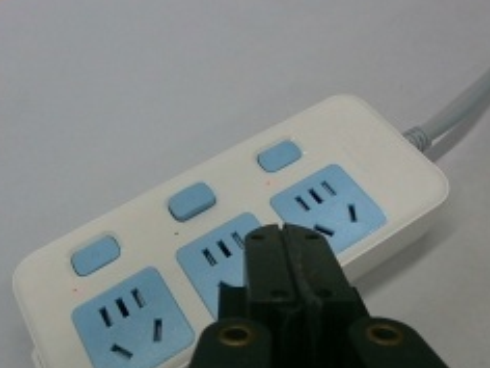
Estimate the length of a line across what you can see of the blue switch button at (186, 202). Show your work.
Real span ~ 1.8 cm
Endpoints: (170, 211), (211, 191)
Span in the image = sqrt((211 - 170)**2 + (211 - 191)**2) = 46 px
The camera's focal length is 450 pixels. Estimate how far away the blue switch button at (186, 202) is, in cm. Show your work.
Depth = focal length * real span / span in the image = 450 * 1.8 / 46 = 17.6 cm
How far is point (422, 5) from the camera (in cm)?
28.4
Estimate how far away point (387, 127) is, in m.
0.20
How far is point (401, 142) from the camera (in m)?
0.19
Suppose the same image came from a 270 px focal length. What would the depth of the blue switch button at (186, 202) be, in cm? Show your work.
Depth = focal length * real span / span in the image = 270 * 1.8 / 46 = 10.6 cm
